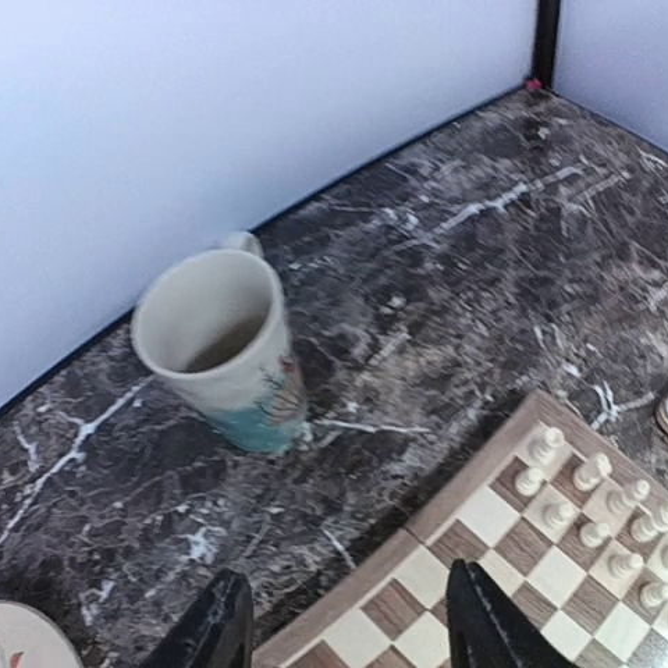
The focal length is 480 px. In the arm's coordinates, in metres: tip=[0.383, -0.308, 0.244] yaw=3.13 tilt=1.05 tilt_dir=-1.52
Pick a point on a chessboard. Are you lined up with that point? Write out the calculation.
Chessboard: pixel (626, 583)
Going straight down, the gripper lands at: (387, 620)
Error right in the image ~ 0.158 m
Error up in the image ~ 0.001 m
Image right, in the arm's axes = (cos(yaw), sin(yaw)) = (cos(3.13), sin(3.13)) = (-1.000, 0.012)
Image up, in the arm's axes = (-sin(yaw), cos(yaw)) = (-0.012, -1.000)
Move = error right * image right + error up * image up = 0.158 * (-1.000, 0.012) + 0.001 * (-0.012, -1.000) = (-0.158, 0.001) m
Target = tip + move = (0.383, -0.308) + (-0.158, 0.001) = (0.225, -0.307) m
Length of the move = sqrt((-0.158)**2 + 0.001**2) = 0.158 m
Lined up (within 0.02 m)? 0.158 >= 0.02, so no
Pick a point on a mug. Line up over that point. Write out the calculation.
Mug: pixel (209, 327)
Going straight down, the gripper lands at: (387, 620)
Error right in the image ~ -0.111 m
Error up in the image ~ 0.188 m
Image right, in the arm's axes = (cos(yaw), sin(yaw)) = (cos(3.13), sin(3.13)) = (-1.000, 0.012)
Image up, in the arm's axes = (-sin(yaw), cos(yaw)) = (-0.012, -1.000)
Move = error right * image right + error up * image up = -0.111 * (-1.000, 0.012) + 0.188 * (-0.012, -1.000) = (0.109, -0.189) m
Target = tip + move = (0.383, -0.308) + (0.109, -0.189) = (0.492, -0.497) m
Length of the move = sqrt(0.109**2 + (-0.189)**2) = 0.218 m
Lined up before moving (within 0.02 m)? 0.218 >= 0.02, so no
